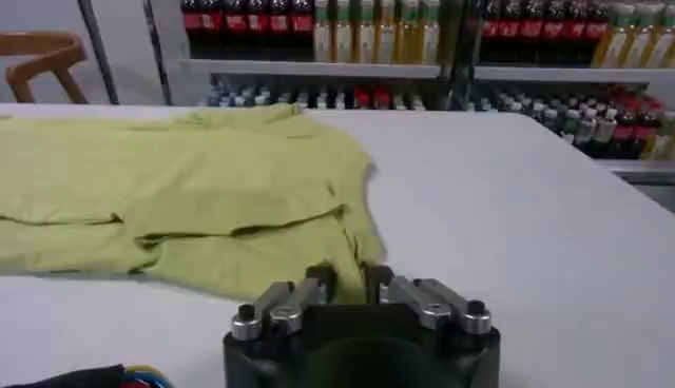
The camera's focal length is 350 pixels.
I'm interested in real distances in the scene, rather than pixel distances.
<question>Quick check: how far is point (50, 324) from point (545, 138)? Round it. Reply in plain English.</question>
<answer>The segment joining point (50, 324) and point (545, 138) has a length of 21 inches.</answer>
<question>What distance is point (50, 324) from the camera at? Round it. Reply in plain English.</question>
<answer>Relative to the camera, point (50, 324) sits at a depth of 8 inches.</answer>
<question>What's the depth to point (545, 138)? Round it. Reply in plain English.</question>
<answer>Seen from the camera, point (545, 138) lies at a depth of 18 inches.</answer>
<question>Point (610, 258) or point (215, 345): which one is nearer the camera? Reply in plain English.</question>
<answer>Of the two, point (610, 258) and point (215, 345), the one nearest the camera is point (215, 345).</answer>
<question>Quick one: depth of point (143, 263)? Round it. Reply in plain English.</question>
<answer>Along the camera's viewing axis, point (143, 263) is 9 inches out.</answer>
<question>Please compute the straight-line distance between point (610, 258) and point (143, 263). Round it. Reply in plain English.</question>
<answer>The 3D distance between point (610, 258) and point (143, 263) comes to 13 inches.</answer>
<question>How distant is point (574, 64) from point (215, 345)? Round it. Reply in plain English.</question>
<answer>In the real scene, point (215, 345) and point (574, 64) are separated by 57 inches, point to point.</answer>
